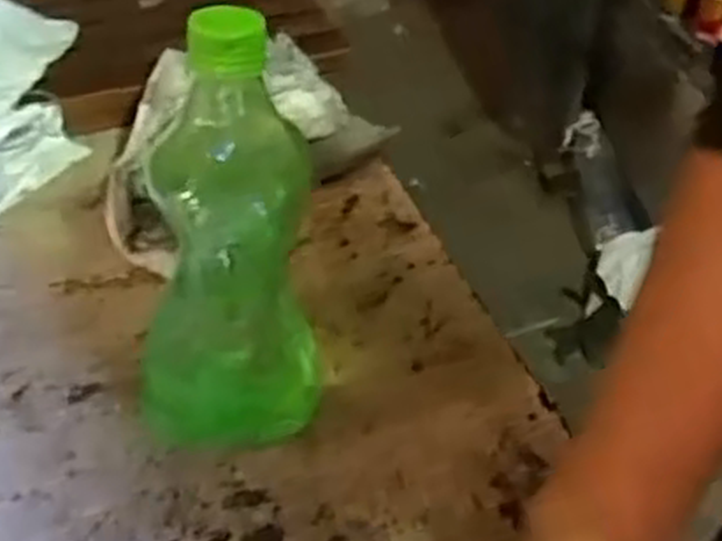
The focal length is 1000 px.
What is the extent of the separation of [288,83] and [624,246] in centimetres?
118.7

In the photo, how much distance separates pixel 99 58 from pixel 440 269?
0.277 meters

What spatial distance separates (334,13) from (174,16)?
1.790 m

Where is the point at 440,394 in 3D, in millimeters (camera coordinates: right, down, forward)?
(40, 60, 502)

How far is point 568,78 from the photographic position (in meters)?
1.899

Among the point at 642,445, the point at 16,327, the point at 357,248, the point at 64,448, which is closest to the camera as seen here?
the point at 642,445

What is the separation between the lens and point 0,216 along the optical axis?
591mm

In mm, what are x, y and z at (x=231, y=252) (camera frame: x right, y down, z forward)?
(-50, -8, 400)

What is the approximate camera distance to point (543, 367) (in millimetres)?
1645

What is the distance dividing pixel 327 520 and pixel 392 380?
0.276 ft

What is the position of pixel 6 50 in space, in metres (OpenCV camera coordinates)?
(-0.223, -0.141, 0.649)

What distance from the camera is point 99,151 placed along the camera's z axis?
646mm

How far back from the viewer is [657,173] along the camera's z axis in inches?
74.26

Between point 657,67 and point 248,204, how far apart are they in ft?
5.282

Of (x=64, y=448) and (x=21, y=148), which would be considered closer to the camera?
(x=64, y=448)

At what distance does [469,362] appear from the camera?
516 mm

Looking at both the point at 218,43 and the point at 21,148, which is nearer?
the point at 218,43

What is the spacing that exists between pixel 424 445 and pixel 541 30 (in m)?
1.559

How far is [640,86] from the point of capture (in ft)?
6.096

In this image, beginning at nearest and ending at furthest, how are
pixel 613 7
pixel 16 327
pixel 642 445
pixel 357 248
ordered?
1. pixel 642 445
2. pixel 16 327
3. pixel 357 248
4. pixel 613 7

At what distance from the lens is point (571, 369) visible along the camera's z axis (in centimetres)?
162.0

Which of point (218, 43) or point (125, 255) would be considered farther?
point (125, 255)

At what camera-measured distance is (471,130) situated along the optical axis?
2075 millimetres
